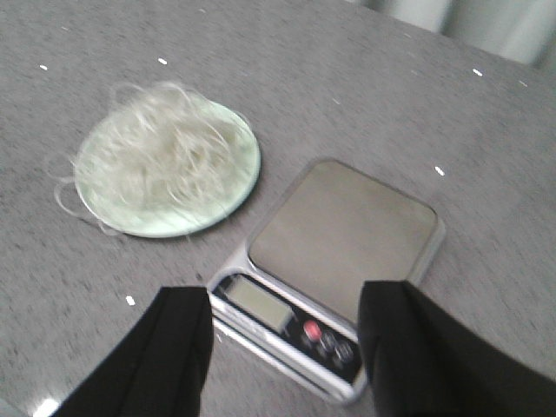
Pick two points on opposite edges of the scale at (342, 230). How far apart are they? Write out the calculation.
Actual size ≈ 19.4 cm
Opposite edges: (271, 364), (369, 177)
Size in pixels = √((369 - 271)² + (364 - 177)²) = 211 px
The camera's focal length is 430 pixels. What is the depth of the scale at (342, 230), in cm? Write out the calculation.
Distance from the camera = focal length × actual size / size in pixels = 430 × 19.4 / 211 = 39.5 cm
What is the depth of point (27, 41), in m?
0.569
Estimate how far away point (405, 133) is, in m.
0.503
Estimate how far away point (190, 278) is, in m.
0.394
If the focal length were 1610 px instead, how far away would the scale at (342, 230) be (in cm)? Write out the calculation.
Distance from the camera = focal length × actual size / size in pixels = 1610 × 19.4 / 211 = 148.0 cm
